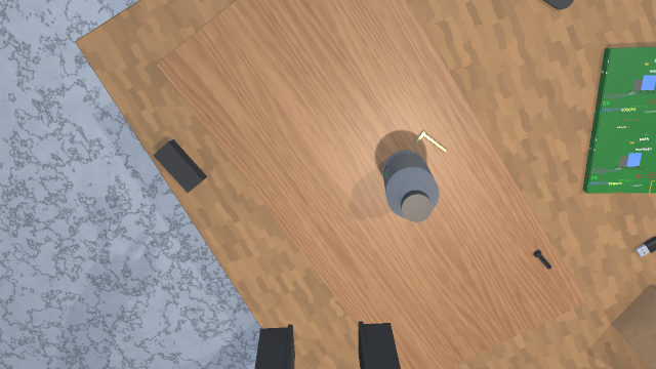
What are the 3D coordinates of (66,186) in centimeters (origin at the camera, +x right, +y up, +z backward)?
(-85.3, -0.5, -141.7)

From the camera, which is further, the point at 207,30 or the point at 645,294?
the point at 645,294

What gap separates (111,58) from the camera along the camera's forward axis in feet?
1.768

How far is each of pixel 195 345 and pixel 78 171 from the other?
2.390 feet

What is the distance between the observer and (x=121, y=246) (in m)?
1.473

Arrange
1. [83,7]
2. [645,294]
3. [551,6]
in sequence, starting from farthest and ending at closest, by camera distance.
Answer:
[83,7] > [645,294] > [551,6]

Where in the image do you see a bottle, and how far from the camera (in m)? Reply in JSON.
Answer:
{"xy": [409, 186], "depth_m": 0.449}

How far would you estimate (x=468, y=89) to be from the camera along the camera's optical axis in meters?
0.519

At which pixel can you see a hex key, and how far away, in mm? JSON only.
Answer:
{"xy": [431, 139], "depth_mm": 534}

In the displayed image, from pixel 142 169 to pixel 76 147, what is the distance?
219 mm

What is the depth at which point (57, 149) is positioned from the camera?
137.8 cm

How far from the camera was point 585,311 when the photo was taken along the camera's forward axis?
600 millimetres

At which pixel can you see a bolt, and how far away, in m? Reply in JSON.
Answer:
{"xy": [541, 258], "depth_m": 0.570}

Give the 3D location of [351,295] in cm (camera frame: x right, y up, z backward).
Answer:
(3.3, -15.8, -61.7)

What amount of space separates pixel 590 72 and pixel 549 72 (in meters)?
0.046

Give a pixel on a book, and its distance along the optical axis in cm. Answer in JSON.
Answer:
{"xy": [624, 124], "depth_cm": 50.7}

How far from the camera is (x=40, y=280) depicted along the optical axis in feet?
5.056

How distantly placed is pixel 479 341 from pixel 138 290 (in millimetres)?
1266

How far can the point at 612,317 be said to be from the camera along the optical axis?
1.969 ft

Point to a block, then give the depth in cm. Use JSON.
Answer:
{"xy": [179, 165], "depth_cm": 55.7}

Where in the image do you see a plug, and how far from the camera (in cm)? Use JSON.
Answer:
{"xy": [647, 247], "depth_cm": 55.8}

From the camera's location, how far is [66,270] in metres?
1.520

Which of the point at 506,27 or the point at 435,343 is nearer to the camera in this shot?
the point at 506,27
